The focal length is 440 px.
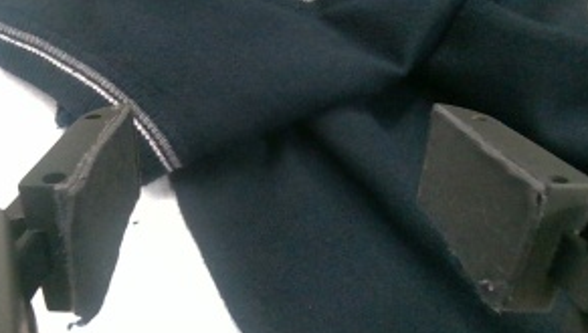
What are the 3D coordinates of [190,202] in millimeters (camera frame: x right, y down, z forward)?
(-49, 17, 203)

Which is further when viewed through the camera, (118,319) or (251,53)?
(251,53)

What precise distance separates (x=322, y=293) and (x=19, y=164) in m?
0.154

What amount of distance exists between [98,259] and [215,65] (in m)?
0.150

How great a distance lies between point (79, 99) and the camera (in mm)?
209

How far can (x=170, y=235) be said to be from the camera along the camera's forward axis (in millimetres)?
196

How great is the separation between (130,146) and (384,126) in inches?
6.60

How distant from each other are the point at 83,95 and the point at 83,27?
4.0cm

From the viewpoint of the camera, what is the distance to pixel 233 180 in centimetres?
21.1

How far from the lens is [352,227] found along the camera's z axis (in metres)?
0.209

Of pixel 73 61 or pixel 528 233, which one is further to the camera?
pixel 73 61

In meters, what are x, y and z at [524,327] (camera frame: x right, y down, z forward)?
(0.099, 0.070, 0.198)

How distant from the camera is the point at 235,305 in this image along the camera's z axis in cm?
18.4

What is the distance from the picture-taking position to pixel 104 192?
8.8cm

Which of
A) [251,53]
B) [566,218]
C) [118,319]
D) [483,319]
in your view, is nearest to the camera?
[566,218]

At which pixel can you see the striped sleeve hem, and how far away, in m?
[77, 75], 0.209 m

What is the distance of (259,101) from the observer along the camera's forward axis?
217 millimetres

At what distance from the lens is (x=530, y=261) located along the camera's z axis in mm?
86
